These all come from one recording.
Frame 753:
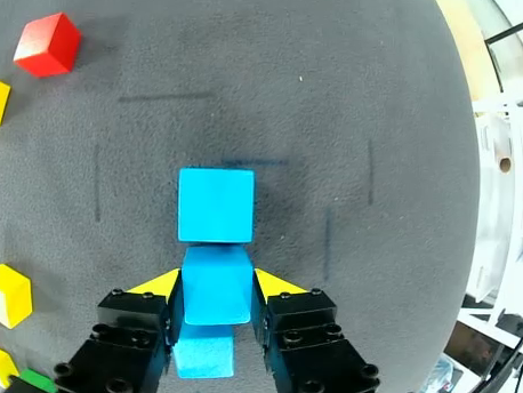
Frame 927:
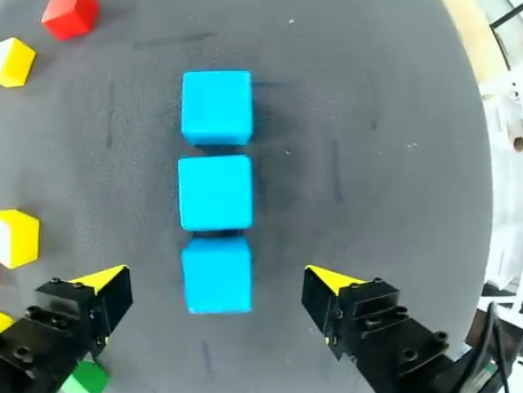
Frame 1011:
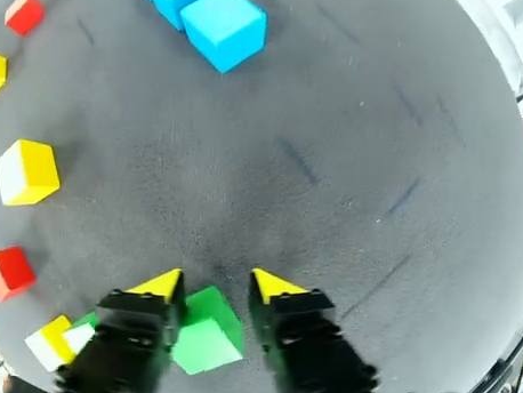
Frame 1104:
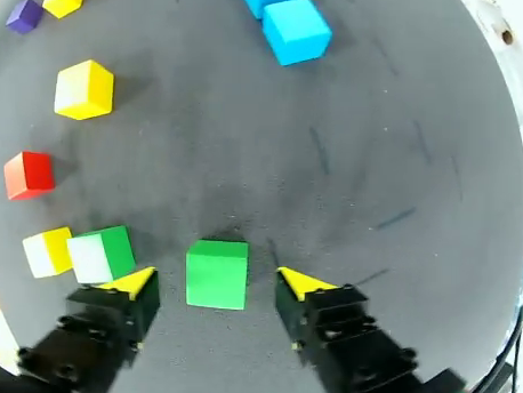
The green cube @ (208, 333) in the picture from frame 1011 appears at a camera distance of four inches.
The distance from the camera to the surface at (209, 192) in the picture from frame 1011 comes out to five inches.
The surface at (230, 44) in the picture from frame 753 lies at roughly five inches from the camera.
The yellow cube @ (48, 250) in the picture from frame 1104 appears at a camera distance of four inches.
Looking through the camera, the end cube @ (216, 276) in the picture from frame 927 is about four inches away.
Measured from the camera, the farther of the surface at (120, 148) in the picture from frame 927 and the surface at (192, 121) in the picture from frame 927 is the surface at (120, 148) in the picture from frame 927.
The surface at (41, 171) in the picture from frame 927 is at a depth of four inches.
